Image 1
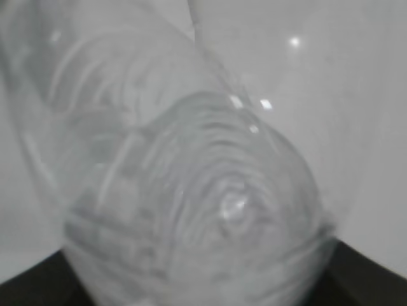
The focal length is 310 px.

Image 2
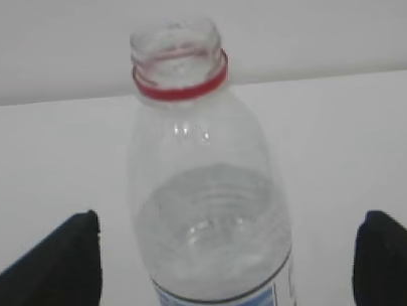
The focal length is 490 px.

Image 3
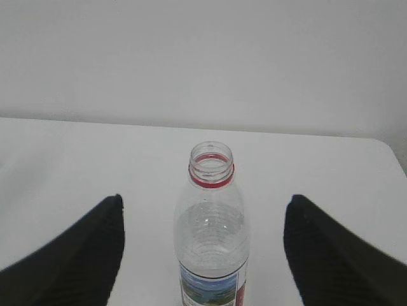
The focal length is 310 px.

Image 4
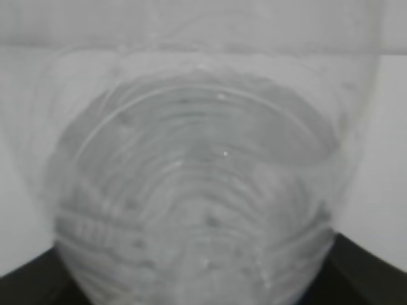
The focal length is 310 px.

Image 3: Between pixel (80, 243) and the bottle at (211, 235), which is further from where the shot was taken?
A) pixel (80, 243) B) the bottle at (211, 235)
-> B)
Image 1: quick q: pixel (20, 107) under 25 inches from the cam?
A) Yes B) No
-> A)
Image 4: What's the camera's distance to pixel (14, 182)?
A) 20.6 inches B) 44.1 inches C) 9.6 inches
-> C)
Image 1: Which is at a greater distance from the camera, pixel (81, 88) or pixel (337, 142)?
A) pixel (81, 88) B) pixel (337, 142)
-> B)
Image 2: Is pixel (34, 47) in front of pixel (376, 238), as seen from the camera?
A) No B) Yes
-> A)
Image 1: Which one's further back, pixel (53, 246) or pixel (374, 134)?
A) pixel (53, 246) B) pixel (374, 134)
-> B)
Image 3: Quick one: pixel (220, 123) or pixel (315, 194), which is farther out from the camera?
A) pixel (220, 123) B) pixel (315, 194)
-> A)
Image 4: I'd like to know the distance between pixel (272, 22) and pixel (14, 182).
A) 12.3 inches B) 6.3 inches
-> A)
